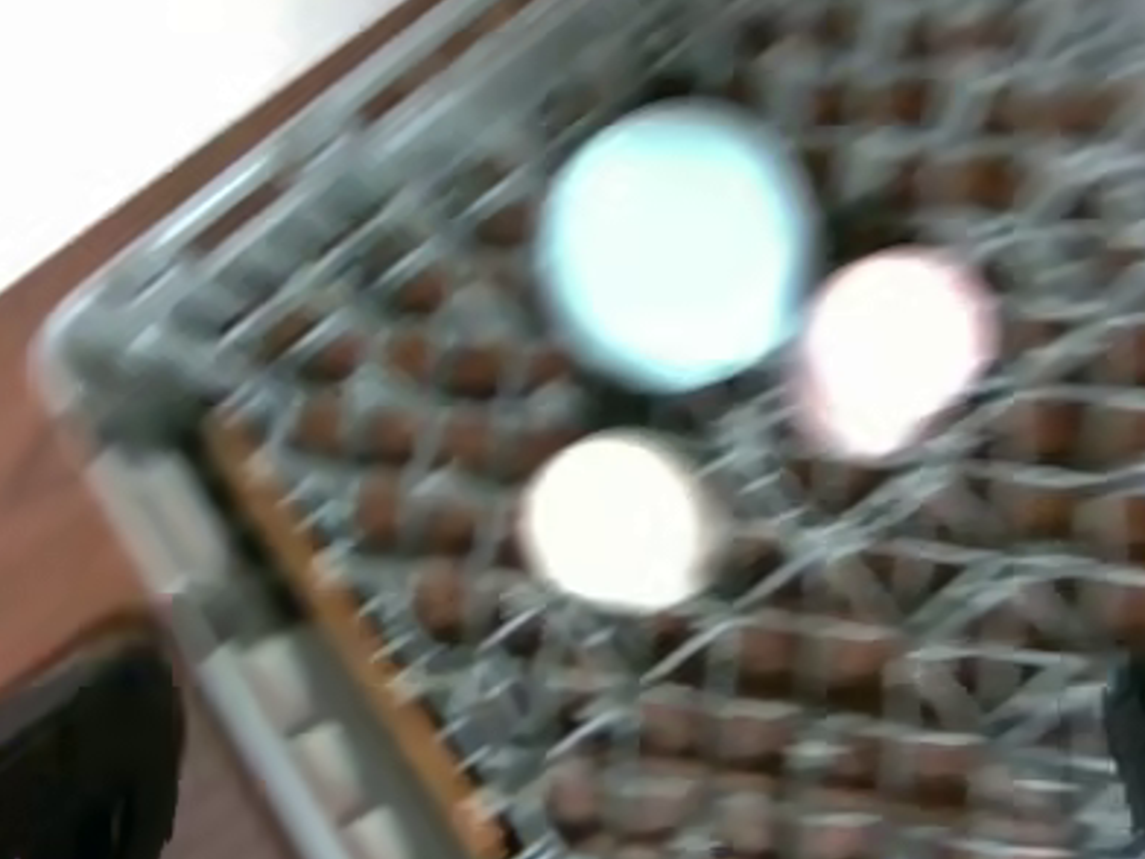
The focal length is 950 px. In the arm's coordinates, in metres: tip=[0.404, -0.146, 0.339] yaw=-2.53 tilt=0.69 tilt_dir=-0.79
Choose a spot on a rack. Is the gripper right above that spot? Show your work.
Rack: pixel (933, 609)
Going straight down, the gripper lands at: (742, 637)
Offset right in the image: about 0.082 m
Offset up in the image: about 0.014 m
Image right, in the arm's axes = (cos(yaw), sin(yaw)) = (cos(-2.53), sin(-2.53)) = (-0.819, -0.574)
Image up, in the arm's axes = (-sin(yaw), cos(yaw)) = (0.574, -0.819)
Move = offset right * image right + offset up * image up = 0.082 * (-0.819, -0.574) + 0.014 * (0.574, -0.819) = (-0.059, -0.059) m
Target = tip + move = (0.404, -0.146) + (-0.059, -0.059) = (0.345, -0.205) m
Distance to move = sqrt((-0.059)^2 + (-0.059)^2) = 0.083 m
Lined up (within 0.02 m)? 0.083 >= 0.02, so no
